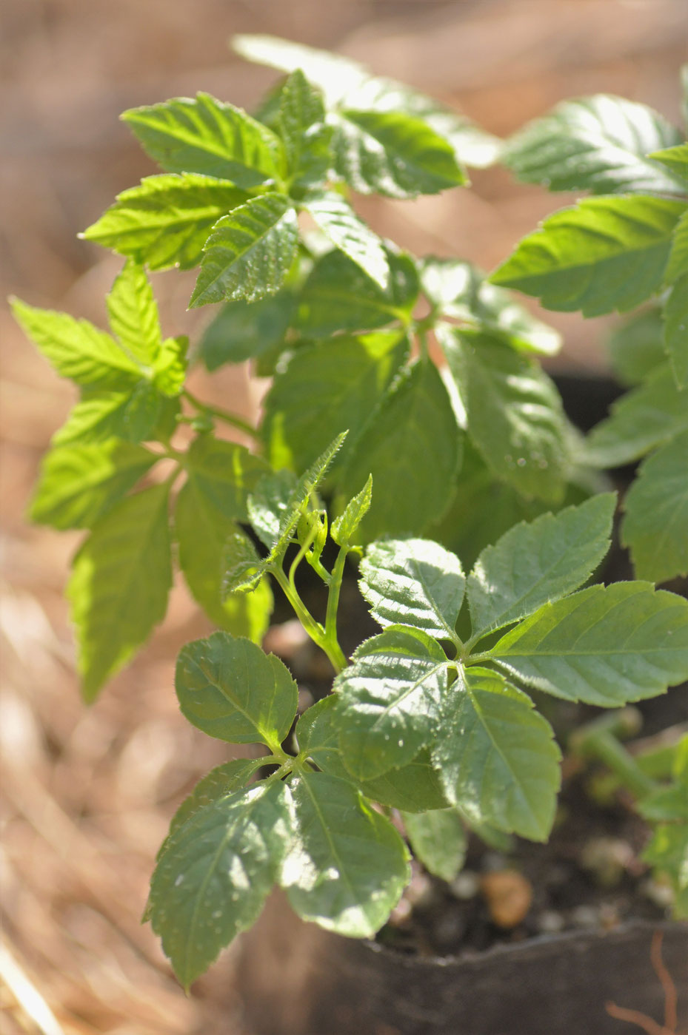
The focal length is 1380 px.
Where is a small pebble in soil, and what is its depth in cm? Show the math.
Position in the image: (506, 897)
Edge pixels: (500, 871), (514, 926)
Size in pixels = √((514 - 500)² + (926 - 871)²) = 57 px
True size ≈ 1.1 cm
Distance from the camera = focal length × true size / size in pixels = 1380 × 1.1 / 57 = 26.6 cm
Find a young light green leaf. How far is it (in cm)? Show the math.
Position in the image: (120, 584)
Edge pixels: (87, 700), (151, 487)
Size in pixels = √((151 - 87)² + (700 - 487)²) = 222 px
True size ≈ 4.2 cm
Distance from the camera = focal length × true size / size in pixels = 1380 × 4.2 / 222 = 26.1 cm
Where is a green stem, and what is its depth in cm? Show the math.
Position in the image: (613, 749)
Edge pixels: (592, 720), (649, 793)
Size in pixels = √((649 - 592)² + (793 - 720)²) = 93 px
True size ≈ 1.9 cm
Distance from the camera = focal length × true size / size in pixels = 1380 × 1.9 / 93 = 28.2 cm
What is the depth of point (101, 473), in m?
0.258
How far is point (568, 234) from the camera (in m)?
0.236
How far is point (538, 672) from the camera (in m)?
0.204
